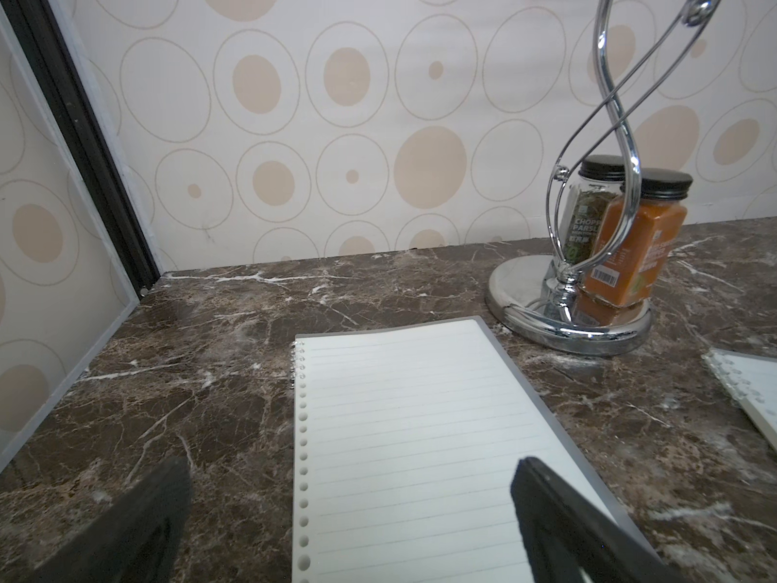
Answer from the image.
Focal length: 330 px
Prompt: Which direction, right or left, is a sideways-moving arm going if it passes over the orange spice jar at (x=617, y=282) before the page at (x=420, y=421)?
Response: left

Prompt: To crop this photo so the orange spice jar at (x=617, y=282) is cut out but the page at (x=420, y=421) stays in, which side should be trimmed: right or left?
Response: right

